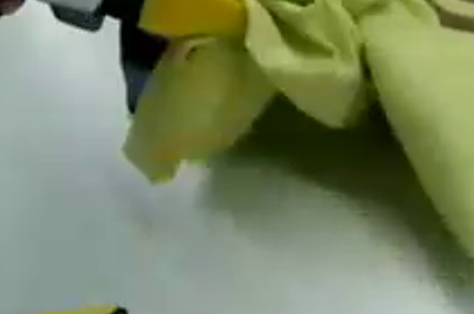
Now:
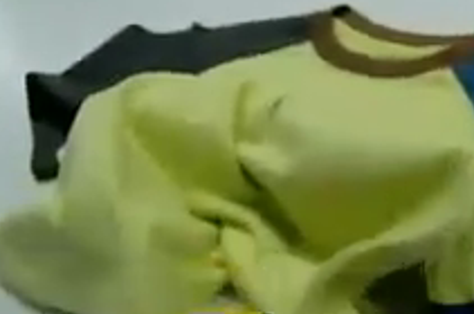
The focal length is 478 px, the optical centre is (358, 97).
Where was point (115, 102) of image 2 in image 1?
moved
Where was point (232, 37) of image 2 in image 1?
out of view
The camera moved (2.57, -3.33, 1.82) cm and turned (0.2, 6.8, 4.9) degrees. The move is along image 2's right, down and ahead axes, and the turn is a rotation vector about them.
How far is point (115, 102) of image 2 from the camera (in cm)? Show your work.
In image 1: it moved, so can't triangulate
Estimated depth ≈ 21.9 cm
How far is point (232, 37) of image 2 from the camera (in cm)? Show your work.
In image 1: out of view, so can't triangulate
Estimated depth ≈ 39.6 cm
